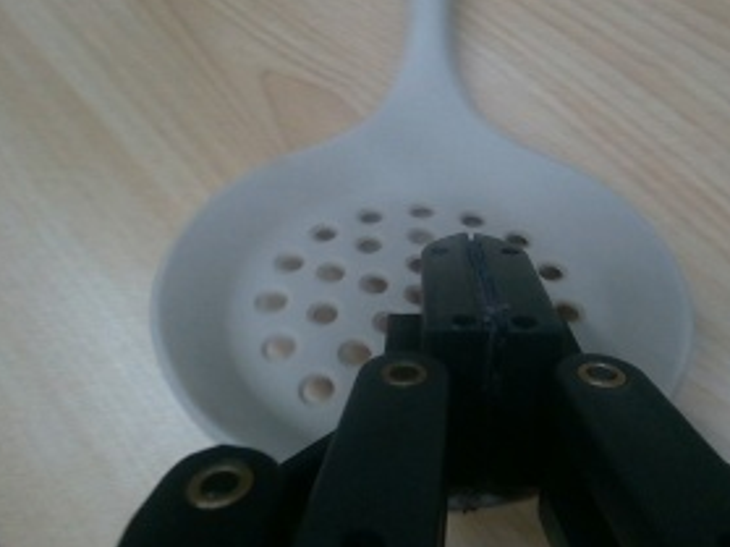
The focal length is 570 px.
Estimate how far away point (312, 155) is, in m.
0.158
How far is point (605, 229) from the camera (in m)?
0.137
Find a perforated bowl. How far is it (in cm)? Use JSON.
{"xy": [291, 299], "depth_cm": 12.9}
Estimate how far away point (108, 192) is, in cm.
16.5
